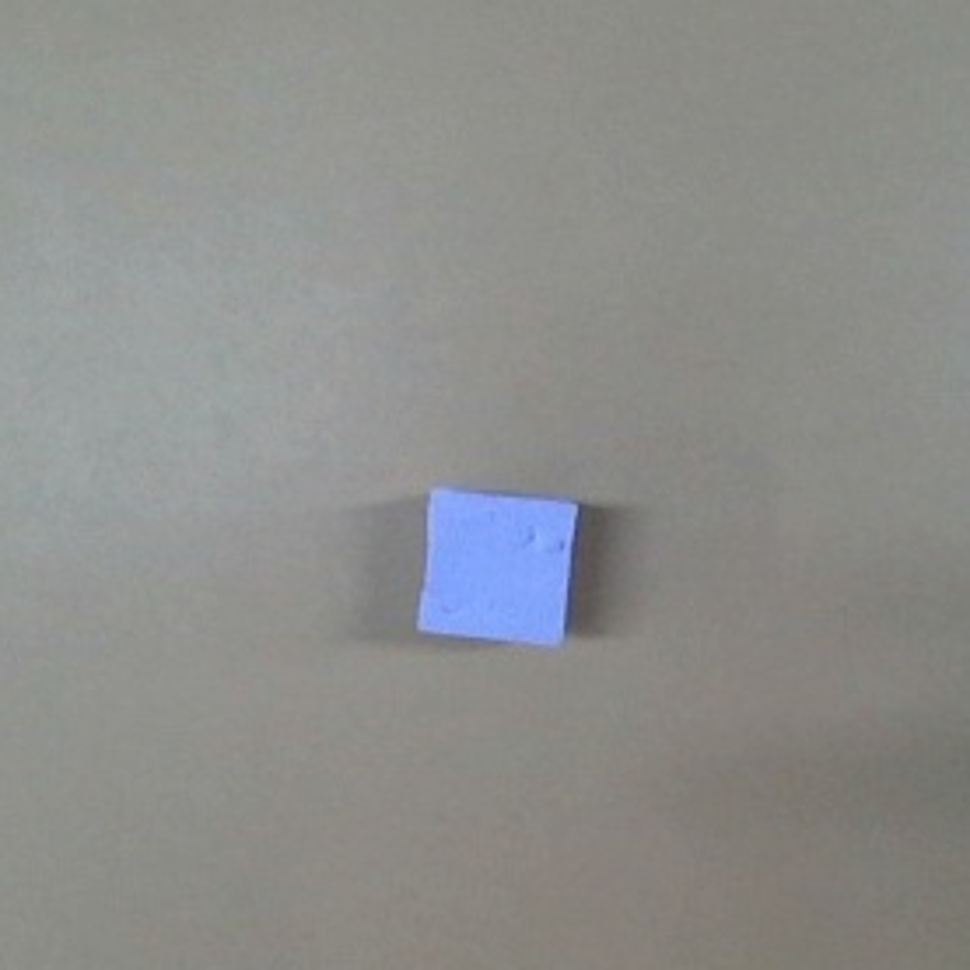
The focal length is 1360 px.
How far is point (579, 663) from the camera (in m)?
0.625
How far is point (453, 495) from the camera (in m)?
0.559
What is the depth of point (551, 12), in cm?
59.1
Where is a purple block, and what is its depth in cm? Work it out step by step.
Pixel: (502, 551)
Edge pixels: (489, 640), (504, 493)
Span in pixels = √((504 - 489)² + (640 - 493)²) = 148 px
Physical span ≈ 6.1 cm
Distance from the camera = focal length · physical span / span in pixels = 1360 · 6.1 / 148 = 56.1 cm
